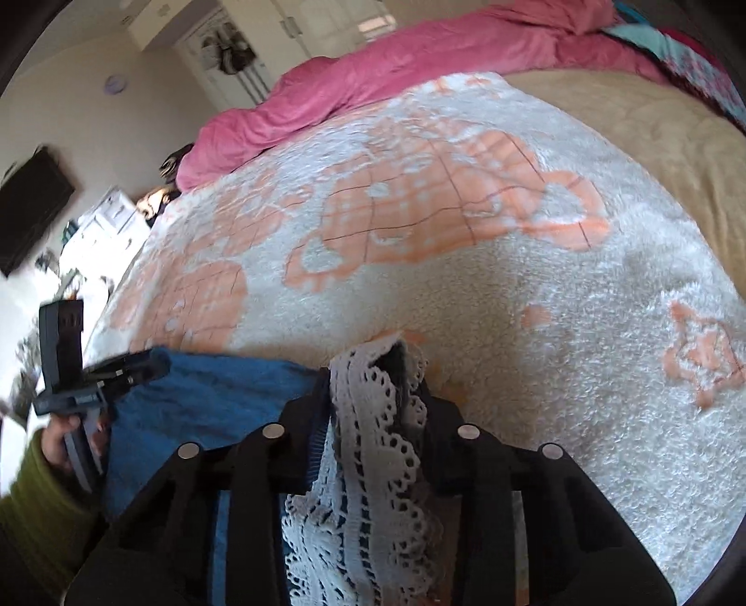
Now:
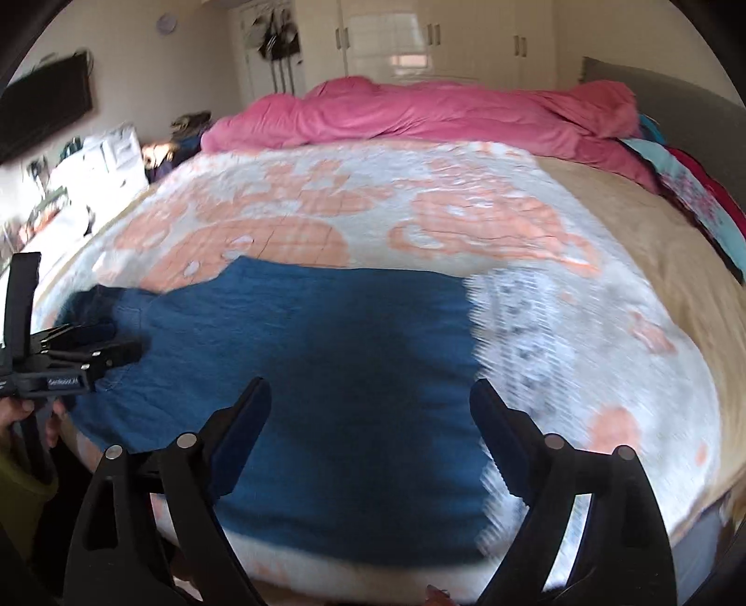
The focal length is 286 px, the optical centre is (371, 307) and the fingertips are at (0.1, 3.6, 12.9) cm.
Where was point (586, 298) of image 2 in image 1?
[576, 302]
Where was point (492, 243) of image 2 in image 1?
[414, 232]
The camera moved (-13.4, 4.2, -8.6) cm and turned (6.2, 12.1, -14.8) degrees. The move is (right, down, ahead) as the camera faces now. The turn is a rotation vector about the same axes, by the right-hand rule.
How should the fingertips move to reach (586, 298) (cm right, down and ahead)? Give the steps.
Same point in image 1: (576, 302)
Lens distortion: too large to triangulate
Estimated depth ≈ 21.5 cm
Right of the camera ≈ 20.4 cm
Down from the camera ≈ -0.9 cm
From the fingertips = (right, down, depth) − fingertips = (20.4, -0.9, 21.5) − (0.1, 3.6, 12.9) = (20.3, -4.5, 8.6) cm
Is that point where the fingertips would close? no
